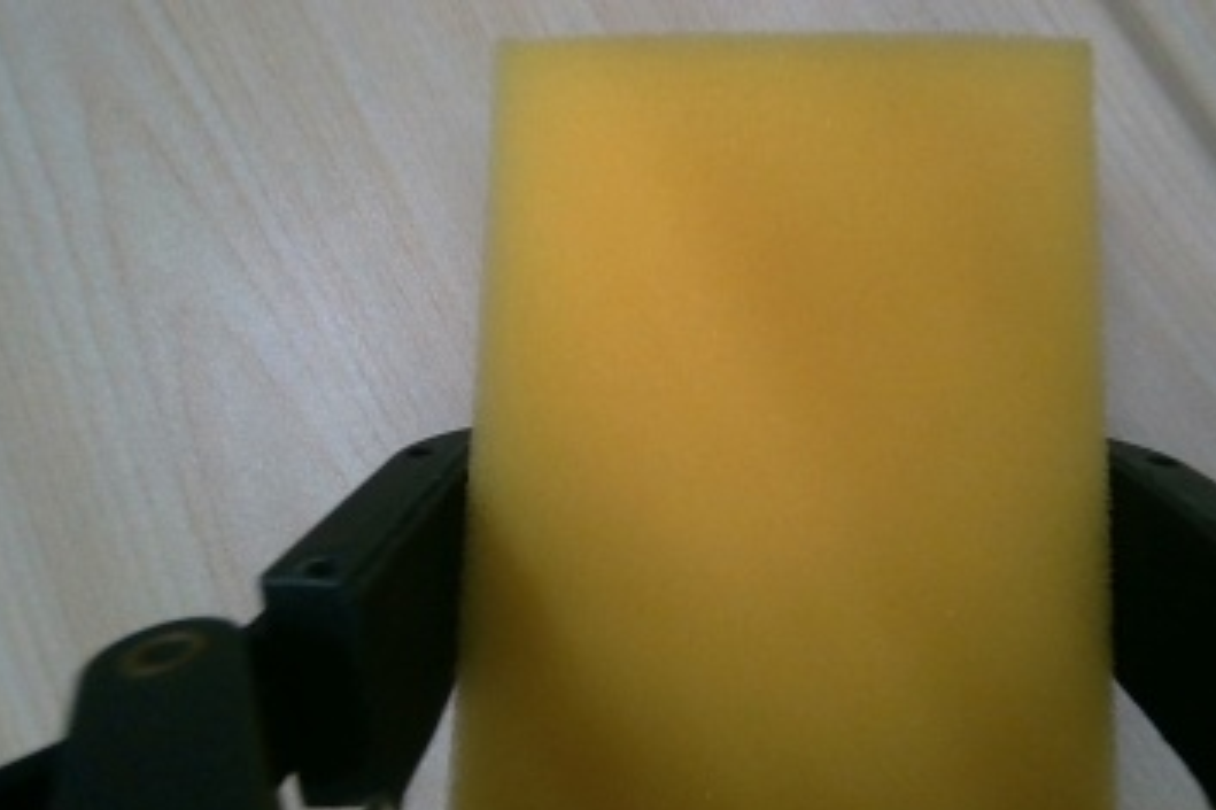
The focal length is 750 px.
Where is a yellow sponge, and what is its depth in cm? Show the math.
Location: (783, 429)
Endpoints: (477, 430), (1100, 430)
Size in the image = 1100 - 477 = 623 px
Actual size ≈ 6.7 cm
Depth = focal length × actual size / size in the image = 750 × 6.7 / 623 = 8.1 cm
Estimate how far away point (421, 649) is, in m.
0.073
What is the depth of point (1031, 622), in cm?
7.7
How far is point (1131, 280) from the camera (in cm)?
11.6
